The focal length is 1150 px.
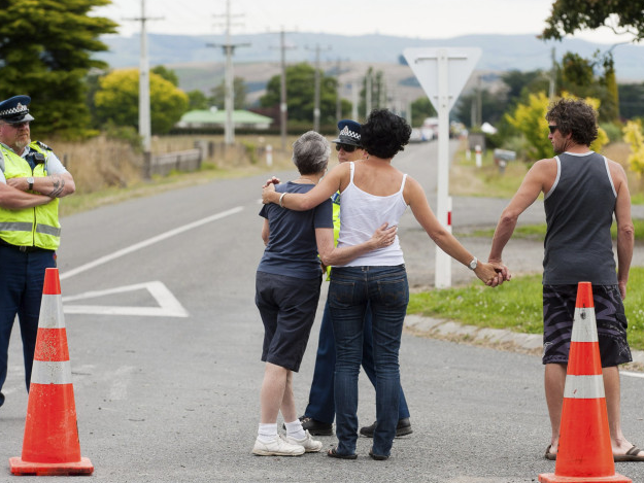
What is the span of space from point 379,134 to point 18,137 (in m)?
2.44

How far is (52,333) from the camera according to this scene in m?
5.92

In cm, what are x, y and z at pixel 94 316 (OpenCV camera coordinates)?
(-235, 78, 1181)

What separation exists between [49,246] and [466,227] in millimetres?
15329

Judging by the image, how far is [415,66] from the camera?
12519 mm

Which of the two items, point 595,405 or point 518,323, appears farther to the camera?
point 518,323

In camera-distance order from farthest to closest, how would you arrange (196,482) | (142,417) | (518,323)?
(518,323), (142,417), (196,482)

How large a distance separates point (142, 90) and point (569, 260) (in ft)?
122

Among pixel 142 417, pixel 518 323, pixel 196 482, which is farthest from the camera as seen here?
pixel 518 323

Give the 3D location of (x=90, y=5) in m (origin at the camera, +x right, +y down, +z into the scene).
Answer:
(-7.15, -7.27, 35.20)

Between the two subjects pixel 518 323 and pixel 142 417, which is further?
pixel 518 323

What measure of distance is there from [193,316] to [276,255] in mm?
5937

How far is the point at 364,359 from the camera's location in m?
6.73

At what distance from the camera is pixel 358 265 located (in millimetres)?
6028

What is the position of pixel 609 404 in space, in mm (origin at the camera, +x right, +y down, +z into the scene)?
(1530, 866, 6131)

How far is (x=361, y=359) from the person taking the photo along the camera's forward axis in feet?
20.3

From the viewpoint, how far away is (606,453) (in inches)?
216

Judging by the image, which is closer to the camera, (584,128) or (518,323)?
(584,128)

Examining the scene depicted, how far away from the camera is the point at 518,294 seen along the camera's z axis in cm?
1225

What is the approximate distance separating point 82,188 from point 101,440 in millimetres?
23712

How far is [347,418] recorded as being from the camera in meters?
6.10

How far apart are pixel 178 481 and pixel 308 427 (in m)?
1.50

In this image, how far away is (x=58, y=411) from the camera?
5.75 meters
